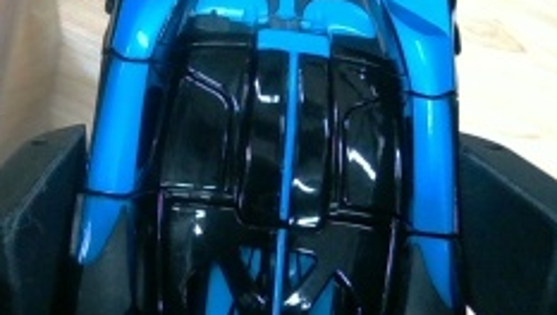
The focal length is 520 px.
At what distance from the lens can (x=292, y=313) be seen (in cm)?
7.6

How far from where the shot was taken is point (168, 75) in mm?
81

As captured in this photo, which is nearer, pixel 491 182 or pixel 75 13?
pixel 491 182

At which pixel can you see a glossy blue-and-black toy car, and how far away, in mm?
(278,127), 79 mm

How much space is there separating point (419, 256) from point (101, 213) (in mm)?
48

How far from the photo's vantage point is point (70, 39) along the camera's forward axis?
292 mm

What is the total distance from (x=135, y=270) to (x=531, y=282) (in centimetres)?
5.5

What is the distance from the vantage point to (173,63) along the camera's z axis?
0.082m

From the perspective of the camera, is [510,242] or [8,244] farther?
[510,242]

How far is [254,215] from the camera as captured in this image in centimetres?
7.7

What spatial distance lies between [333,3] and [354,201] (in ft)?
0.109

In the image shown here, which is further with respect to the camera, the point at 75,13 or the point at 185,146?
the point at 75,13

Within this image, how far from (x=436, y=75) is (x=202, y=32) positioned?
0.039 m

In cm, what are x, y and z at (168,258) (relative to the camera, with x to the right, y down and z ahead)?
(-1.6, 1.5, 7.5)

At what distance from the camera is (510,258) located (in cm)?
8.0

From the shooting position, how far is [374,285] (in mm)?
79

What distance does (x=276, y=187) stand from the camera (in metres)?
0.078

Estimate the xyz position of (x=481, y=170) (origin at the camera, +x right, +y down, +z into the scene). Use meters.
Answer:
(0.031, 0.002, 0.086)
